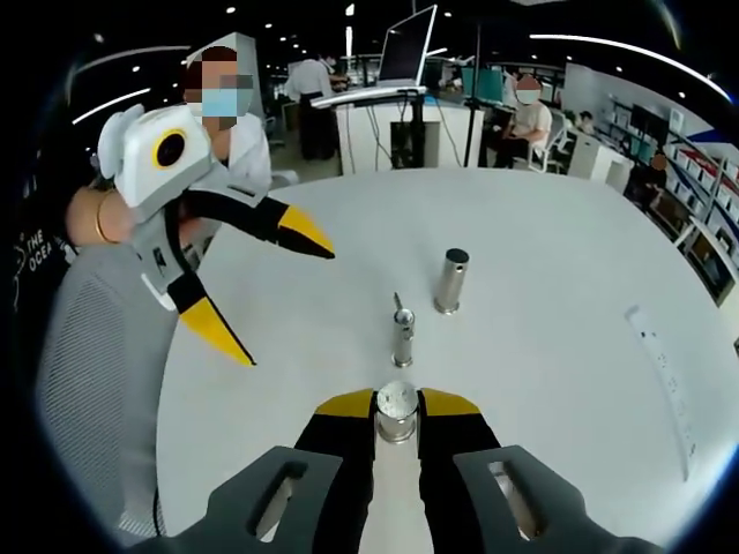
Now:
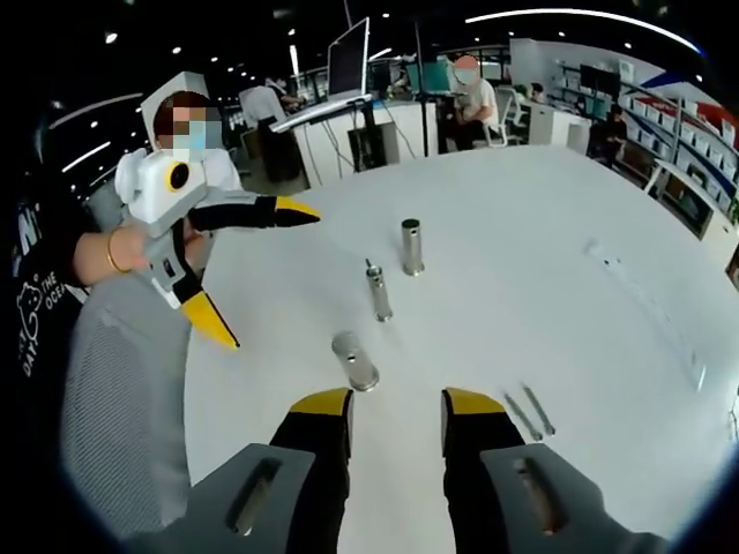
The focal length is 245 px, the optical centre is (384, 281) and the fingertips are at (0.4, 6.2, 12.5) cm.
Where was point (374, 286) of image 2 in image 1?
[401, 336]
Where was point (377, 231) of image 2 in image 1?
[410, 248]
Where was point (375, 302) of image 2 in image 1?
[396, 346]
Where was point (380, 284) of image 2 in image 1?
[409, 336]
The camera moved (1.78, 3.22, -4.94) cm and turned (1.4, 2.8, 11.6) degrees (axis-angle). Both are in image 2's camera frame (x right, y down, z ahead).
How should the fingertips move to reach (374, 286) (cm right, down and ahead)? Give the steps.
In image 1: (401, 336)
Lens distortion: small
With the camera's turn undone = (401, 336) rotated by (-1.4, -2.8, -11.6) degrees = (400, 339)
Parallax in y = 339 - 286 = 53 px
Pixels from centre = 339 - 281 = 58 px
Depth = (focal length * move down - pixels from centre * move ahead) / parallax = (245 * 3.22 - 58 * (-4.94)) / 53 = (788.9 - (-286.52)) / 53 = 1075.42 / 53 = 20.3 cm
Right of the camera = (x - centre x) * depth / focal length = (374 - 384) * 20.3 / 245 = -0.8 cm
Down from the camera = (y - centre y) * depth / focal length = (286 - 281) * 20.3 / 245 = 0.4 cm
Offset = (right, down, depth) - fingertips = (-0.8, 0.4, 20.3) - (0.4, 6.2, 12.5) = (-1.2, -5.8, 7.8) cm
Would the fingertips close on that exact spot? no
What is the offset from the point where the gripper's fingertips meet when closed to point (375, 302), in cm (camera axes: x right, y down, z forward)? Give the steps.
In image 1: (396, 346)
Lens distortion: small
With the camera's turn undone = (396, 346) rotated by (-1.4, -2.8, -11.6) degrees = (398, 350)
Parallax in y = 350 - 302 = 48 px
Pixels from centre = 350 - 281 = 69 px
Depth = (focal length * move down - pixels from centre * move ahead) / parallax = (245 * 3.22 - 69 * (-4.94)) / 48 = (788.9 - (-340.86)) / 48 = 1129.76 / 48 = 23.5 cm
Right of the camera = (x - centre x) * depth / focal length = (375 - 384) * 23.5 / 245 = -0.9 cm
Down from the camera = (y - centre y) * depth / focal length = (302 - 281) * 23.5 / 245 = 2.0 cm
Offset = (right, down, depth) - fingertips = (-0.9, 2.0, 23.5) - (0.4, 6.2, 12.5) = (-1.3, -4.2, 11.0) cm
Would the fingertips close on that exact spot? no
